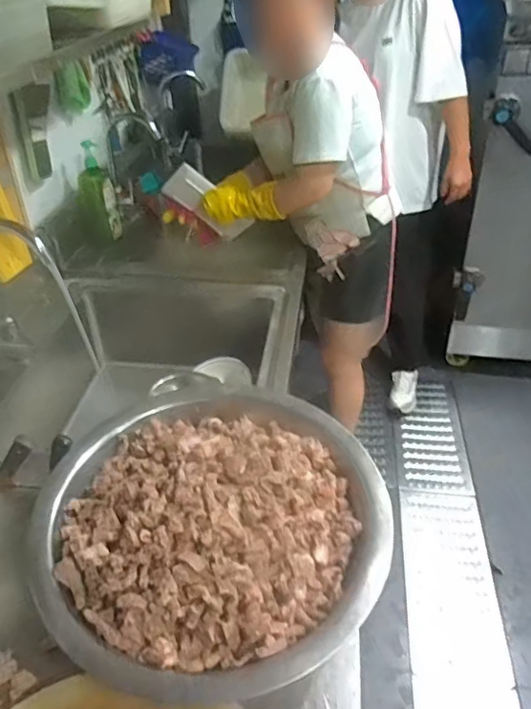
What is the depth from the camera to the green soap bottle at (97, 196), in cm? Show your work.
Opposite edges: (82, 141), (111, 240)
Physical size across the line of sight ≈ 29.0 cm
Apparent size = sqrt((111 - 82)^2 + (240 - 141)^2) = 103 px
Focal length ≈ 550 px
Distance from the camera = focal length * physical size / apparent size = 550 * 29.0 / 103 = 154.9 cm
